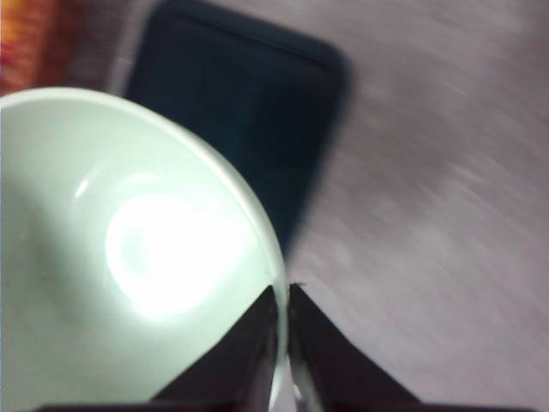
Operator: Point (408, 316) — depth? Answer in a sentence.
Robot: I'd say 26.2 centimeters.
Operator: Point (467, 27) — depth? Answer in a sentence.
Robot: I'd say 25.0 centimeters.
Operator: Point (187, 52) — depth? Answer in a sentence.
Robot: I'd say 28.5 centimeters.
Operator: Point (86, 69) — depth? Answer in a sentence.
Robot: I'd say 30.3 centimeters.
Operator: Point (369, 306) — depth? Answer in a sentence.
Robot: I'd say 26.7 centimeters.
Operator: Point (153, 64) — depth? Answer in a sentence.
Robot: I'd say 29.1 centimeters.
